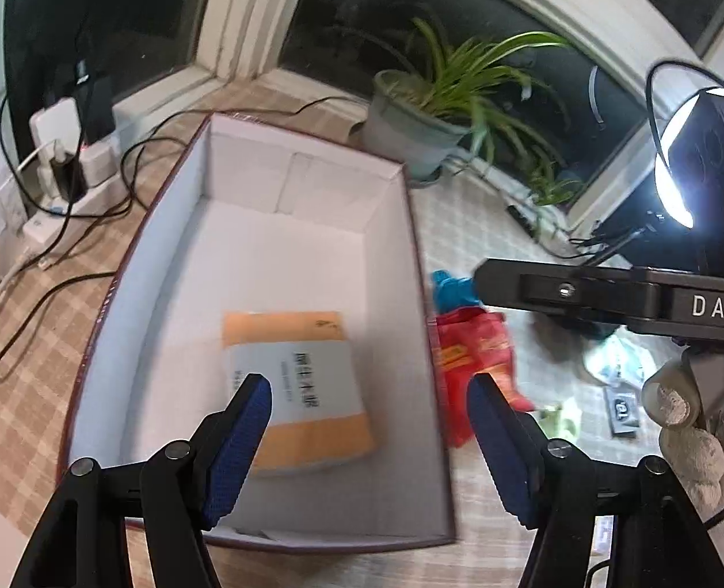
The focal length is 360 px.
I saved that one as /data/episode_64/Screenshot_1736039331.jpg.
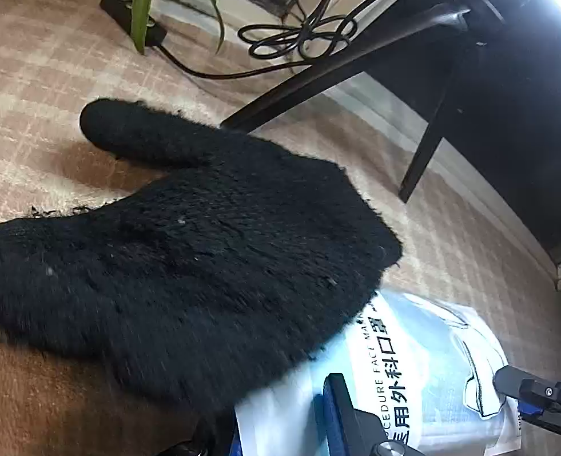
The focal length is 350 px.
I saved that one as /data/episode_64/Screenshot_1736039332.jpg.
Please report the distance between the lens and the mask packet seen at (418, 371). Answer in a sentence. The camera is 15.4 centimetres from the mask packet seen at (418, 371).
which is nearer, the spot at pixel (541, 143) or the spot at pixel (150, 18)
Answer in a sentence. The spot at pixel (150, 18) is in front.
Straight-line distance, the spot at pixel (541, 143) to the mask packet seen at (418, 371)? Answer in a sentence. It's about 45.9 centimetres.
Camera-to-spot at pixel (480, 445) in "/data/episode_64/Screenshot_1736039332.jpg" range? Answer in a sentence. It's 16.4 centimetres away.
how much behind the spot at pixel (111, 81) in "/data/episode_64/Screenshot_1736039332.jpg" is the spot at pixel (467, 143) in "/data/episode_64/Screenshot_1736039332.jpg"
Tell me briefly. Approximately 26.1 centimetres.
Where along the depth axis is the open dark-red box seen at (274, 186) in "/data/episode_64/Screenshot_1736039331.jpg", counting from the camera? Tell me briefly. Maybe 33.2 centimetres.
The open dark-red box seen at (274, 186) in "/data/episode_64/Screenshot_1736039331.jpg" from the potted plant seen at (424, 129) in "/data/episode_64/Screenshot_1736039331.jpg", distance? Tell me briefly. ~20.2 centimetres
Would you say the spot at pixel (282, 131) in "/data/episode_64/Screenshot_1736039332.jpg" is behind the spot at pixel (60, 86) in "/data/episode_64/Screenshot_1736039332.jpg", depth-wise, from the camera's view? Yes.
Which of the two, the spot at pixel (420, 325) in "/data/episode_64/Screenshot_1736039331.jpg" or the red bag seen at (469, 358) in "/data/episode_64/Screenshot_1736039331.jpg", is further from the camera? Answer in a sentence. The more distant is the red bag seen at (469, 358) in "/data/episode_64/Screenshot_1736039331.jpg".
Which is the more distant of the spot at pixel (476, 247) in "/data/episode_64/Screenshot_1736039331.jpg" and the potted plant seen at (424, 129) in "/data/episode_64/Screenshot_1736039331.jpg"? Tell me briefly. the spot at pixel (476, 247) in "/data/episode_64/Screenshot_1736039331.jpg"
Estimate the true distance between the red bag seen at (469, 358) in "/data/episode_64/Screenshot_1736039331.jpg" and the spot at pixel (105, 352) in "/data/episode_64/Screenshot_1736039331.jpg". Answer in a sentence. I'd say 26.8 centimetres.
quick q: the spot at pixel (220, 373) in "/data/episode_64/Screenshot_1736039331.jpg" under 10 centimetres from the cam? No.
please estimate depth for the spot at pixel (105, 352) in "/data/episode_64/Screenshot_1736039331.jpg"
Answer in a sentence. The camera is 14.6 centimetres from the spot at pixel (105, 352) in "/data/episode_64/Screenshot_1736039331.jpg".
